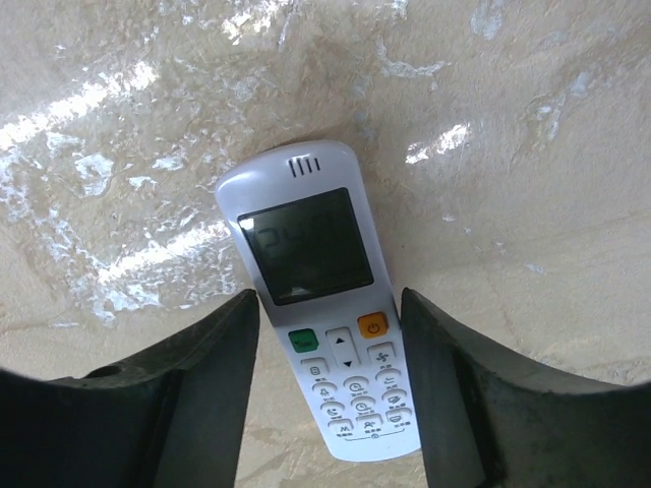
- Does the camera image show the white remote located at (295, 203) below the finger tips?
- No.
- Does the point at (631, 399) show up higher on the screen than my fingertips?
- No.
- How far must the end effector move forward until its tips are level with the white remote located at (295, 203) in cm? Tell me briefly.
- 0.7 cm.
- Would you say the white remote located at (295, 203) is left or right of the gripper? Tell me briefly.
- I'd say left.
